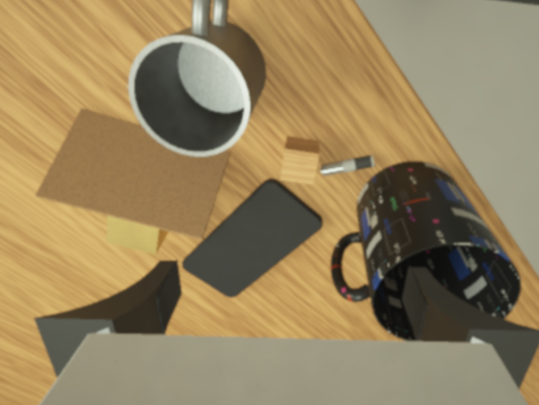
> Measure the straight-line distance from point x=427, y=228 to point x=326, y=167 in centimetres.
10.6
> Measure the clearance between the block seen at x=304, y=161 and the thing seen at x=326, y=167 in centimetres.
0.5
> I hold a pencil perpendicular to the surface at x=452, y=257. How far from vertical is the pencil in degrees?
89
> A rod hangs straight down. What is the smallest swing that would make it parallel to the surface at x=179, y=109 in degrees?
0
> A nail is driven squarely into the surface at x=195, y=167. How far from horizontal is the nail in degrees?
37
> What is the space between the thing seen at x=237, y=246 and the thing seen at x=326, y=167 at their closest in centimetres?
3.3
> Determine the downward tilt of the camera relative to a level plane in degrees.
57
